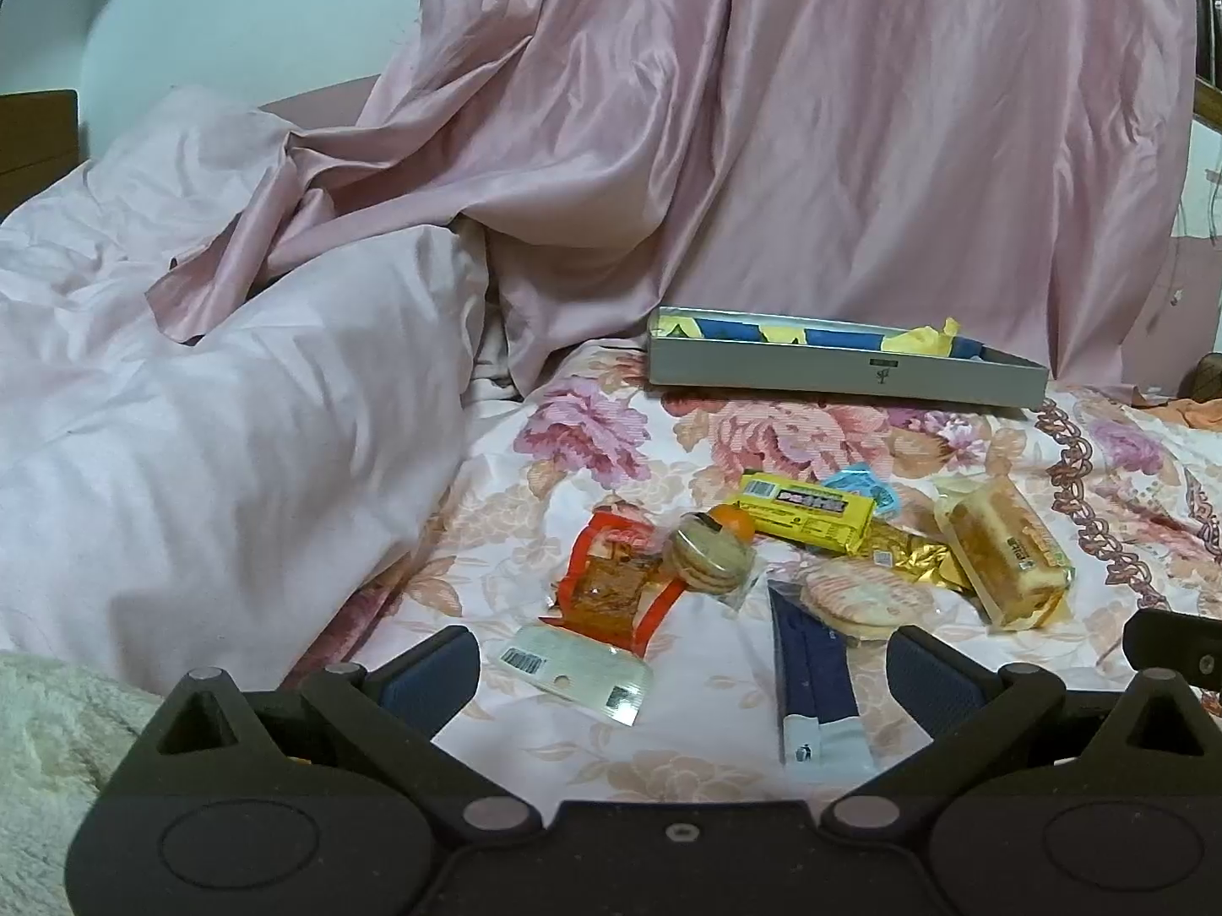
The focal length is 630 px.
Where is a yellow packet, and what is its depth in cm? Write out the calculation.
Position in the image: (804, 512)
Opposite edges: (737, 498), (866, 527)
Apparent size = √((866 - 737)² + (527 - 498)²) = 132 px
Actual size ≈ 9.7 cm
Depth = focal length · actual size / apparent size = 630 · 9.7 / 132 = 46.3 cm
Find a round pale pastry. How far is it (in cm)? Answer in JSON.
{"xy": [860, 600], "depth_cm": 34.0}
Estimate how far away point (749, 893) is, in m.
0.049
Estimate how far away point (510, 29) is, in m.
0.497
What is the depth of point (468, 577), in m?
0.374
